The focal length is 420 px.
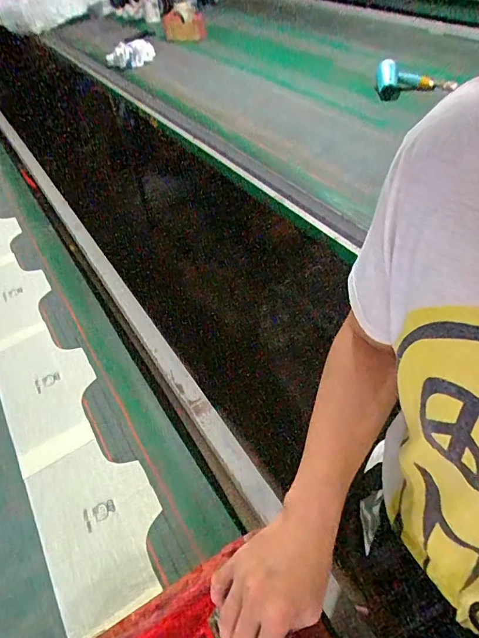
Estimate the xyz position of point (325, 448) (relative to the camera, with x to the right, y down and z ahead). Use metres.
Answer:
(0.092, 0.138, 0.452)

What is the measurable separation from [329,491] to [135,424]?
1.153 feet

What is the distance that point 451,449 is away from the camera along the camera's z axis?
1.063ft

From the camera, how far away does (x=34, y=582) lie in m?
0.561

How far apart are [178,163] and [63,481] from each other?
107.8cm

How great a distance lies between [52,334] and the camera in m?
0.807

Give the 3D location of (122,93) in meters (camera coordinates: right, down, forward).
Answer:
(-0.399, -0.773, 1.449)

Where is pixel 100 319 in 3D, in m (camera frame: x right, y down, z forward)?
(-0.275, 0.001, 0.837)

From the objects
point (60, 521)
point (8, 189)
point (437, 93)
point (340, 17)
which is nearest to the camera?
point (60, 521)

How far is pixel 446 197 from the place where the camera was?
26.6 cm

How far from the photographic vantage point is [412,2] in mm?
2066

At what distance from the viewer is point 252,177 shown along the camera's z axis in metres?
1.068

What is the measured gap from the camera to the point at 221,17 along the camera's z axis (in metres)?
2.285

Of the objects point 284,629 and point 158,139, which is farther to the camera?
point 158,139

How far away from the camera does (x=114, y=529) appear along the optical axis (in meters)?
0.557

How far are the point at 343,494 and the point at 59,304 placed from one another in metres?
0.685

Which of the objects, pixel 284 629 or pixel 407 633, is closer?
pixel 284 629

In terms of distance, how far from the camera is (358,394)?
466 mm

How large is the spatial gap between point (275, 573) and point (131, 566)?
0.229 m

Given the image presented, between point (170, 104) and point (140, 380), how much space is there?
3.395 ft

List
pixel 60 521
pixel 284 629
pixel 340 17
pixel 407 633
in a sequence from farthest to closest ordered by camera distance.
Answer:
1. pixel 340 17
2. pixel 60 521
3. pixel 407 633
4. pixel 284 629

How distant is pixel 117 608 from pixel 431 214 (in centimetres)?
53.4

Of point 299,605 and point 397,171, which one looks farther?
point 299,605
